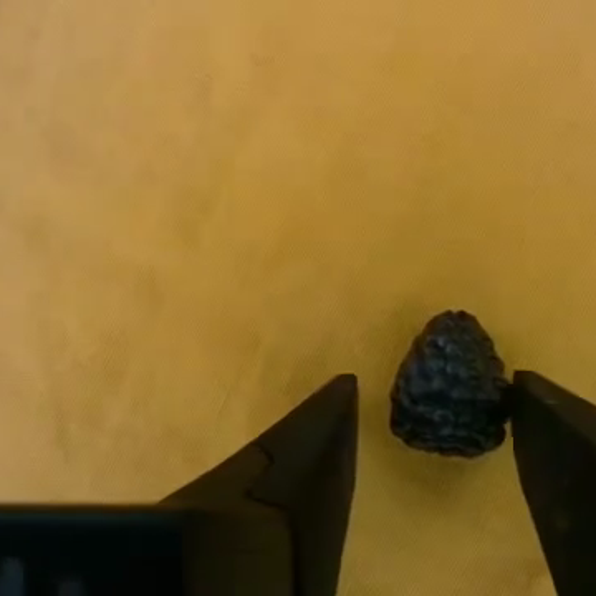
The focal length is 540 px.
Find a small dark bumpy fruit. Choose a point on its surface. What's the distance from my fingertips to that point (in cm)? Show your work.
Where the fingertips would meet: at (422, 397), depth: about 11.0 cm
Small dark bumpy fruit: at (446, 396), depth: about 9.8 cm
Forward = object depth - fingertip depth = 9.8 - 11.0 = -1.2 cm
Right of the fingertips: about 0.3 cm
Down from the fingertips: about -0.2 cm
Total distance = sqrt(forward^2 + right^2 + down^2) = sqrt((-1.2)^2 + 0.3^2 + (-0.2)^2) = 1.3 cm
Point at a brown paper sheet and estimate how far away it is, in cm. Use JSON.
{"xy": [177, 192], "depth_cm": 11.4}
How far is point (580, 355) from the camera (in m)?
0.114
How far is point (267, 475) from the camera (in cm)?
6.3
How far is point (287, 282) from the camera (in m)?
0.114
